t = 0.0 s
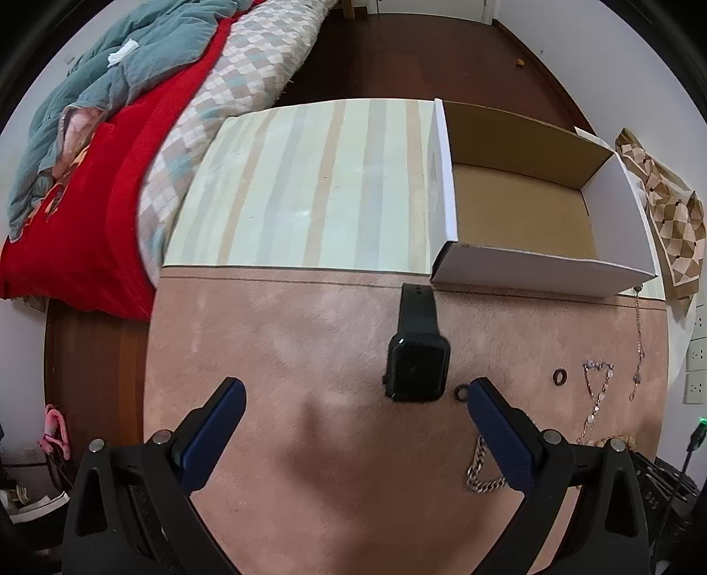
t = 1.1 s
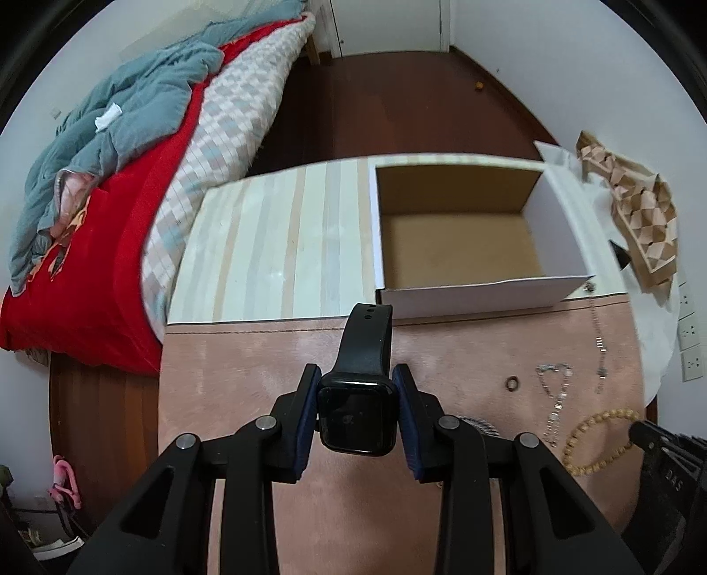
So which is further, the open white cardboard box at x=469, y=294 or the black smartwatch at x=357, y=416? the open white cardboard box
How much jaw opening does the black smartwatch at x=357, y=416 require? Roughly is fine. 0.03 metres wide.
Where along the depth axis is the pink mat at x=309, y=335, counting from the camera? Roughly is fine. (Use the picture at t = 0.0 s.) I'd say 0.19 metres.
